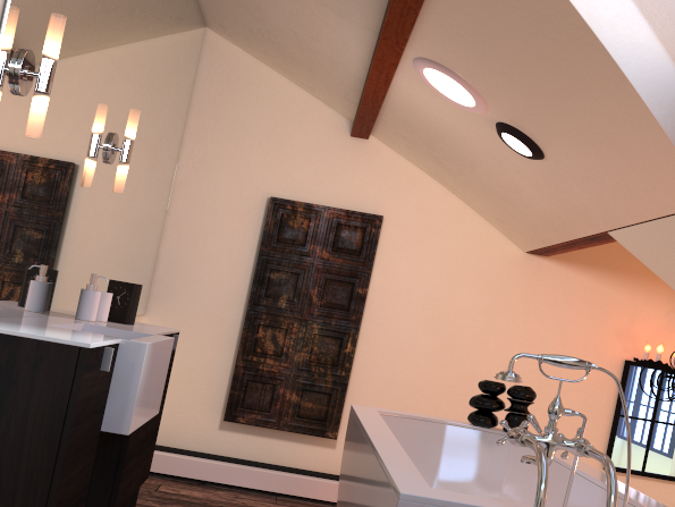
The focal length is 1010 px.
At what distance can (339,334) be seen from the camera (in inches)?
221

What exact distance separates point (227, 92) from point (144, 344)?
3136 mm

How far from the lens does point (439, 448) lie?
4265 millimetres

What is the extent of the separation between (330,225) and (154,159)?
115cm

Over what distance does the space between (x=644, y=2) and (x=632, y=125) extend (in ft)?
1.31

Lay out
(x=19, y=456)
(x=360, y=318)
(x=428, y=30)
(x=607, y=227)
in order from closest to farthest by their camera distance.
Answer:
(x=19, y=456) < (x=428, y=30) < (x=607, y=227) < (x=360, y=318)

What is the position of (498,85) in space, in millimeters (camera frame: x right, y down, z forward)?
(569, -593, 3602)

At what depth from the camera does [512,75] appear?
342 centimetres

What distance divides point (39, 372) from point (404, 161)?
11.8 ft

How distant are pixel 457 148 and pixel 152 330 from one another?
1813 millimetres

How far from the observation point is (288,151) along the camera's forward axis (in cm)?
573

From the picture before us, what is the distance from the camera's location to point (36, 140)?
291cm

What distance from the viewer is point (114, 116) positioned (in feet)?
12.7

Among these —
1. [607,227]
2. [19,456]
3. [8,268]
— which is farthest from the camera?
[607,227]

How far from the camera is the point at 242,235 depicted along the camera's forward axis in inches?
224

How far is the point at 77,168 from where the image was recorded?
11.3ft

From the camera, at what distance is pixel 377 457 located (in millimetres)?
2853

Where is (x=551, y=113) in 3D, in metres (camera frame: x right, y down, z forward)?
(0.74, -0.48, 3.49)

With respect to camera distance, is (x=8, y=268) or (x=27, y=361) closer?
(x=27, y=361)

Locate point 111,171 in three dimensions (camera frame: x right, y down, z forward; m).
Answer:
(-0.90, -0.32, 4.01)

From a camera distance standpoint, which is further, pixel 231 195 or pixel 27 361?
pixel 231 195

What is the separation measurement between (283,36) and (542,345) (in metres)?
2.26

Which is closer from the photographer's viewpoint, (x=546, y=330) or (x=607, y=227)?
(x=607, y=227)
